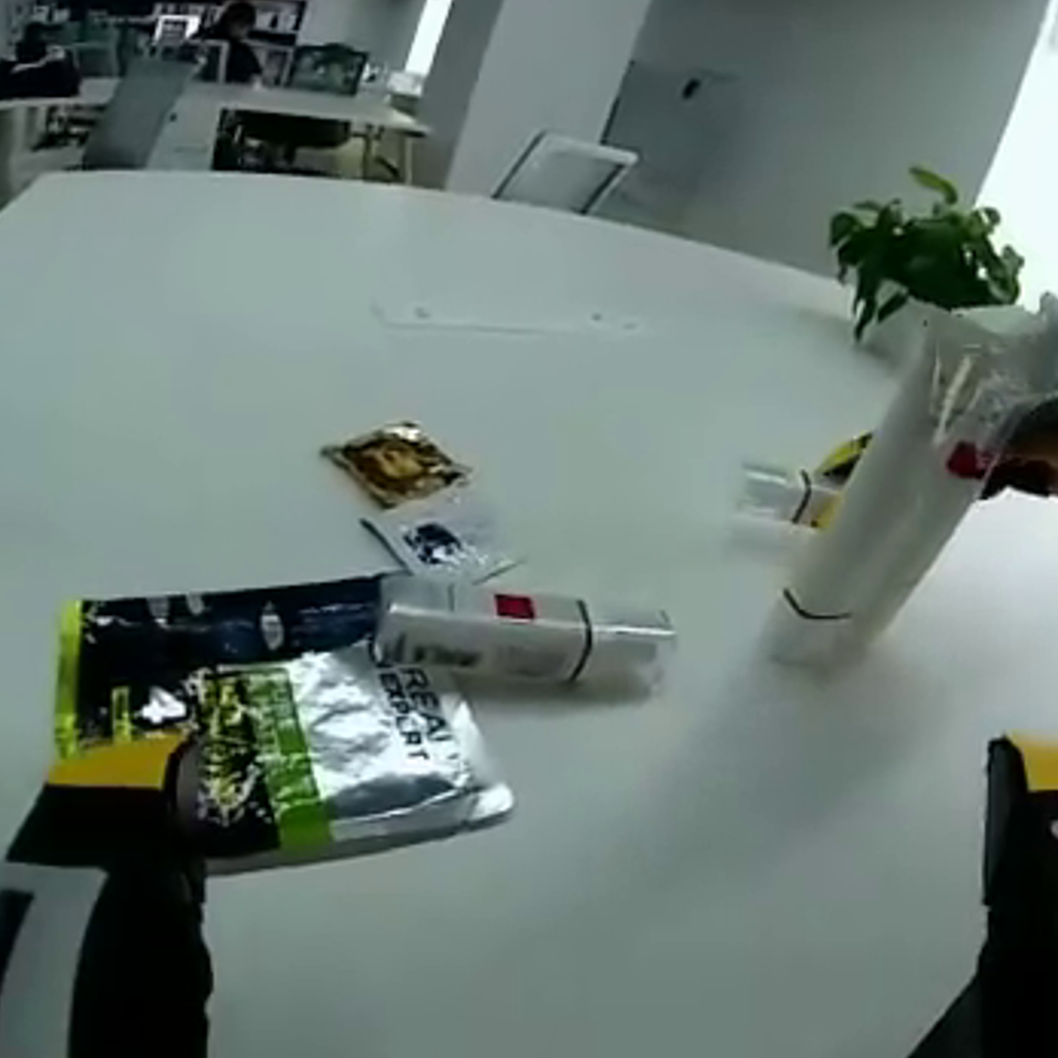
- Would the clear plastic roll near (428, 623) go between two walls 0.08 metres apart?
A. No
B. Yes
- B
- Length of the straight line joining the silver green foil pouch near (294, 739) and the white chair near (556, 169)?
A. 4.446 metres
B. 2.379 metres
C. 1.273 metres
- C
